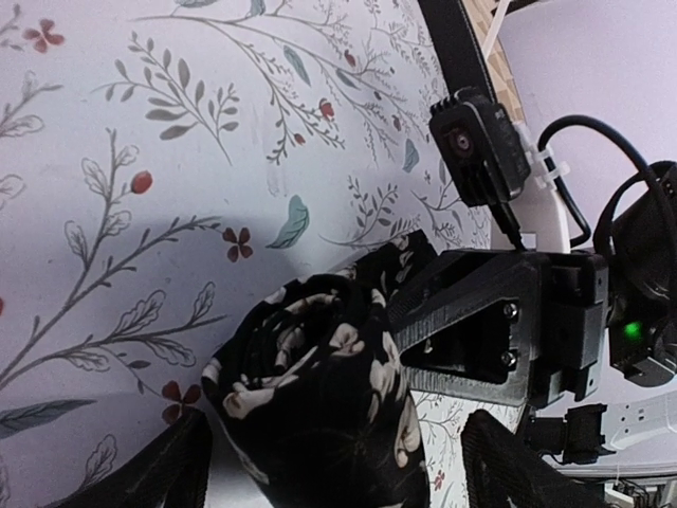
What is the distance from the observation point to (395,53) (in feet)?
0.820

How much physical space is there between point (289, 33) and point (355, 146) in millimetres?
68

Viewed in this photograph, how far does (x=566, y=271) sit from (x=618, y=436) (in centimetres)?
42.6

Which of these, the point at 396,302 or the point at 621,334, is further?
the point at 621,334

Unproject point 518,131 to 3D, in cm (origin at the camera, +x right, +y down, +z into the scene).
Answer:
(8.4, -5.3, 14.4)

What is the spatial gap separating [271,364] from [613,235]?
0.195 meters

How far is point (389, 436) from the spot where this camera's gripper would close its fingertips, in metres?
0.019

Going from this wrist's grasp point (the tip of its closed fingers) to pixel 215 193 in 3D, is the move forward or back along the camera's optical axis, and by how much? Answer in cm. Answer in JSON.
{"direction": "forward", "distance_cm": 2.0}

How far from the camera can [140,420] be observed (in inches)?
3.20

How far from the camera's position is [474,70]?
32.4 cm

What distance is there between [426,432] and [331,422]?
0.169m

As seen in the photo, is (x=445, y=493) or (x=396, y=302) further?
(x=445, y=493)

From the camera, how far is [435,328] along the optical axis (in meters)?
0.126

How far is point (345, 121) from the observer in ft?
0.589

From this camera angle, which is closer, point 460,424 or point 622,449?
point 460,424

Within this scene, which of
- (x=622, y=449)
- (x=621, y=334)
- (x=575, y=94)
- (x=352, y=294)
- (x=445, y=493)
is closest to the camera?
(x=352, y=294)

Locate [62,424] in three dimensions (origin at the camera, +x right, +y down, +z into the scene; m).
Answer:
(-0.067, 0.044, 0.064)

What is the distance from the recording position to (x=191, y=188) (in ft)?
0.348

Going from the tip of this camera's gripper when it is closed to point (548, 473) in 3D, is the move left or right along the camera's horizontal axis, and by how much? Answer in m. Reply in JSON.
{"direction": "right", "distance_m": 0.044}

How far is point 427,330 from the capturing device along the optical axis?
0.126 meters

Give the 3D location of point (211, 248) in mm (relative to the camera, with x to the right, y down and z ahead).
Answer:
(-39, 0, 109)

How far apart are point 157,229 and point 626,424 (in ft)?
1.837

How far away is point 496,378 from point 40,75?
19.5 cm

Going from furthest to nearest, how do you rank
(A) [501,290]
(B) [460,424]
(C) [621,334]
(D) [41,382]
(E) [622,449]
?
(E) [622,449], (B) [460,424], (C) [621,334], (A) [501,290], (D) [41,382]

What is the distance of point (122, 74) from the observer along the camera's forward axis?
8.8cm

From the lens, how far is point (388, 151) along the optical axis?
0.697ft

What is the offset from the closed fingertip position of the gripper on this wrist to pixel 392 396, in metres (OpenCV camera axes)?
(0.014, -0.015, -0.010)
